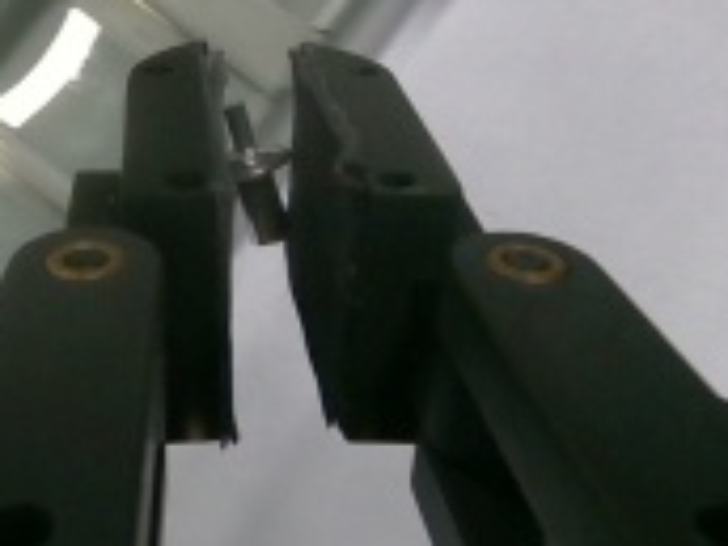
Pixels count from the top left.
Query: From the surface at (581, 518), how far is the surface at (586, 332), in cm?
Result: About 1.8 centimeters.
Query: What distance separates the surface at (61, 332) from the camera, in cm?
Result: It's about 6.9 centimeters away.
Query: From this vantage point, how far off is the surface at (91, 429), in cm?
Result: About 6.1 centimeters.
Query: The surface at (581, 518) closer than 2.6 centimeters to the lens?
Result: no
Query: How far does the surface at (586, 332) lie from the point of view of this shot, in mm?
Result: Somewhere near 77 millimeters.
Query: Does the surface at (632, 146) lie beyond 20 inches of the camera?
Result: no
